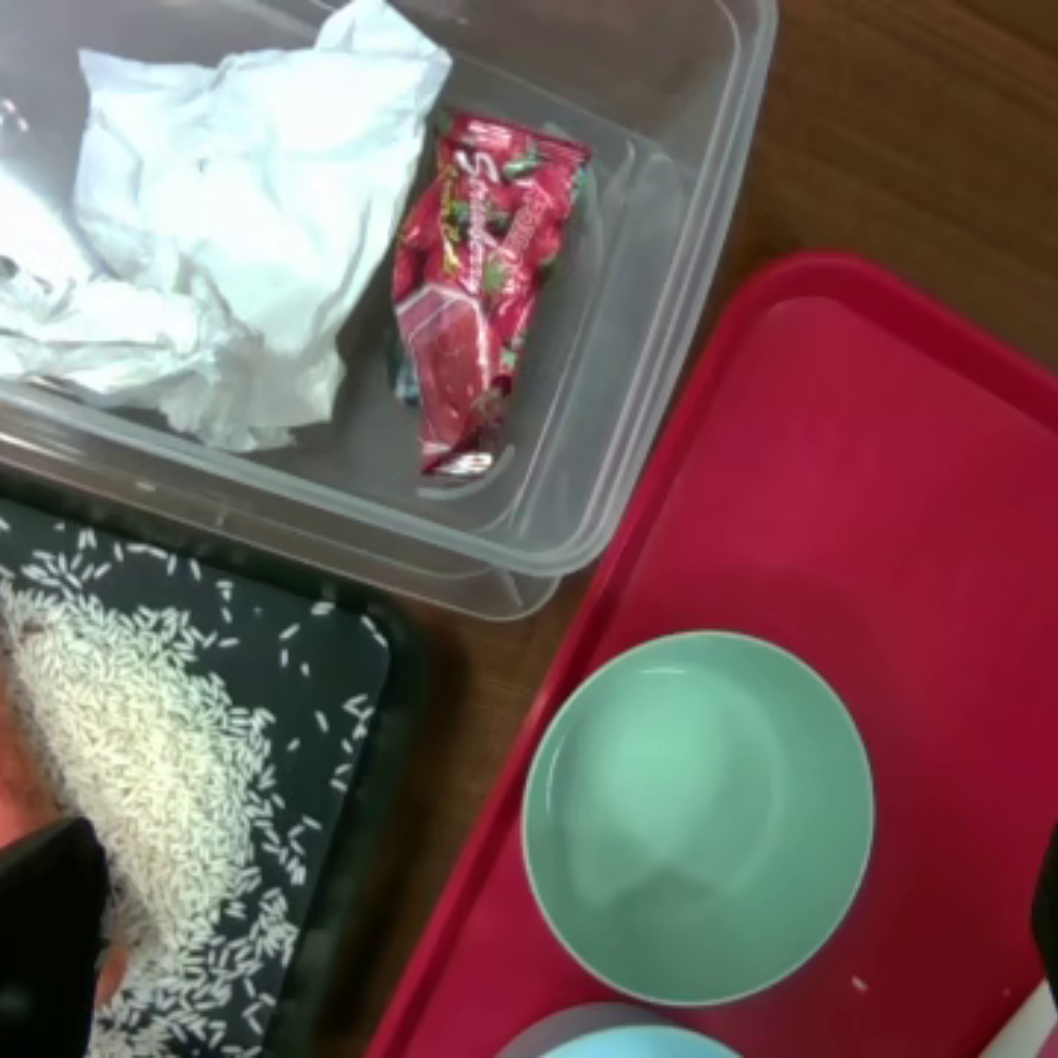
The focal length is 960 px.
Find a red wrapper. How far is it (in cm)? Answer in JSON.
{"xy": [477, 239], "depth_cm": 32.4}
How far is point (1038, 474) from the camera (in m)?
0.394
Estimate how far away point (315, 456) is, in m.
0.327
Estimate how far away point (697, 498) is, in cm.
36.0
